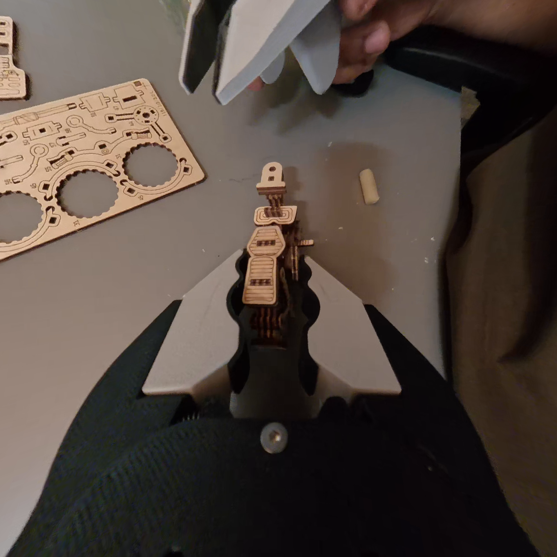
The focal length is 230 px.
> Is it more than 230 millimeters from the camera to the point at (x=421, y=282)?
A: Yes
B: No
B
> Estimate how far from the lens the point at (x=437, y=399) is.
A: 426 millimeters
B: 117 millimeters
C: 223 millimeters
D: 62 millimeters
D
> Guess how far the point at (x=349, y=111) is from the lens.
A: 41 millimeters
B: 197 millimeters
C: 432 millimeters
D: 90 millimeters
B
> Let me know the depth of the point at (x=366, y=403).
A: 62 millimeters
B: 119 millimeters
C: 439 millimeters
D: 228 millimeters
A
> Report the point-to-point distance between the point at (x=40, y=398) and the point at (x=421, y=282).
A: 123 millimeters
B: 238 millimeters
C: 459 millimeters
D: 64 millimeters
B
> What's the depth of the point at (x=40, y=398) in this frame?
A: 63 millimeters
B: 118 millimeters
B
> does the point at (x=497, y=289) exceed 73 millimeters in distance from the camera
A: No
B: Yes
B
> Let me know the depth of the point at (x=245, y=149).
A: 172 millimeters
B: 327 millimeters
A
